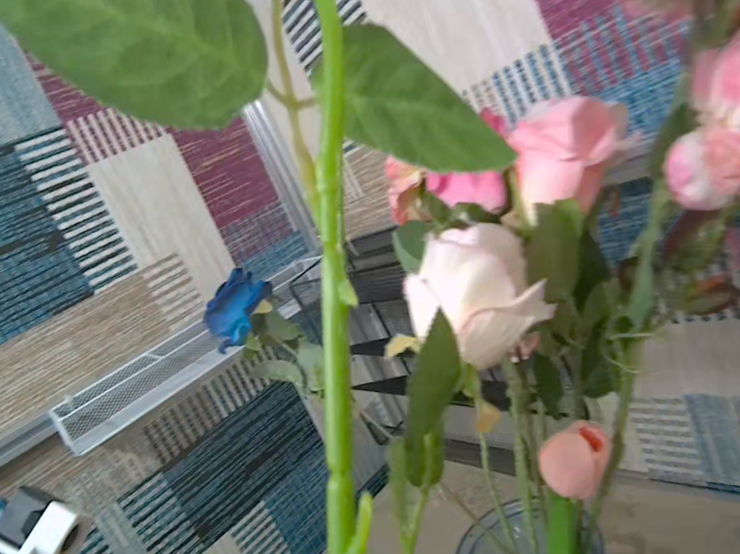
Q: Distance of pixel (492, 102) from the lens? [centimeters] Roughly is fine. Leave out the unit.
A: 63
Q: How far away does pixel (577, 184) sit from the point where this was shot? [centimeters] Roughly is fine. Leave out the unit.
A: 26
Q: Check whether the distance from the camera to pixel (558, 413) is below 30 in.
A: Yes
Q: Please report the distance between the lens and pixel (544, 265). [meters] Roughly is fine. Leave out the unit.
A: 0.26
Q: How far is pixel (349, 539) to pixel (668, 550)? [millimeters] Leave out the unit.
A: 624
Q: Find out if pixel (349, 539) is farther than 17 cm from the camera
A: No
